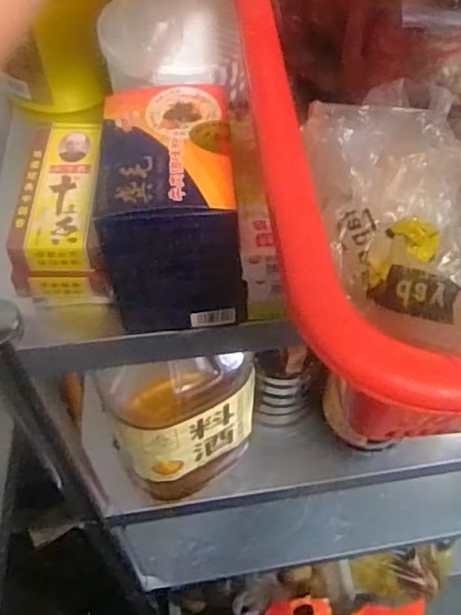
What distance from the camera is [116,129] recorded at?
0.39 m

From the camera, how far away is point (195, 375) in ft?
1.85

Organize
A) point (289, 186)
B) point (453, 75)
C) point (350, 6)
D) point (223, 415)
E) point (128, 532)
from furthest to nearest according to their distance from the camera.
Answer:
point (128, 532)
point (223, 415)
point (350, 6)
point (453, 75)
point (289, 186)

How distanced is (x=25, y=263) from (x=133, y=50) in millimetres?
152

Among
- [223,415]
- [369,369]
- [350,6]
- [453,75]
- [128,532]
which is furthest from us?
[128,532]

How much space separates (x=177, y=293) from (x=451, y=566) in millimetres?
1212

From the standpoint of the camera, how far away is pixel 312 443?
31.33 inches

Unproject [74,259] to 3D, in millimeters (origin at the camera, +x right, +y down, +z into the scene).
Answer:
(-98, -32, 409)

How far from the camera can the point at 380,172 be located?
0.30 metres

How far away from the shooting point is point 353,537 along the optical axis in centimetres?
110.2

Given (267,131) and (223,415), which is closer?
(267,131)

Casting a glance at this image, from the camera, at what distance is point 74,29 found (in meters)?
0.51

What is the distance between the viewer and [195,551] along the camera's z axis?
1095 mm

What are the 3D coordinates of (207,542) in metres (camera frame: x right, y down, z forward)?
(-0.033, 0.382, 1.099)

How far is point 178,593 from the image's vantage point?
1.26 meters

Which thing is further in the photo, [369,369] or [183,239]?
[183,239]

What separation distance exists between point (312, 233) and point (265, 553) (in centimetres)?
95.0

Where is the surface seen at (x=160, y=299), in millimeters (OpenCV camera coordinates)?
(-44, -7, 411)

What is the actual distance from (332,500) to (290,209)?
0.93m

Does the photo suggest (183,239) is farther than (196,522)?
No

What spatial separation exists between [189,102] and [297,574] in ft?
3.90

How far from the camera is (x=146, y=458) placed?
64.8 centimetres

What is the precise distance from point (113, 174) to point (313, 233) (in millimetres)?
148
